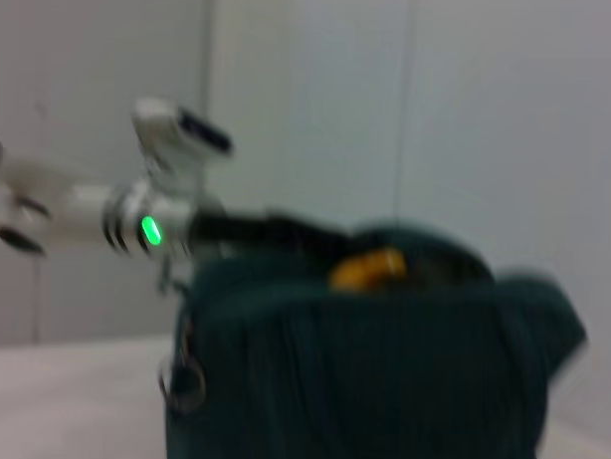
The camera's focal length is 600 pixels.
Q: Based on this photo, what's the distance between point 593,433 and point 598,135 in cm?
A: about 27.4 cm
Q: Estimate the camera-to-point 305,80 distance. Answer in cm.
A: about 103.0 cm
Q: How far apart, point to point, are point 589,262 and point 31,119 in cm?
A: about 120.7 cm
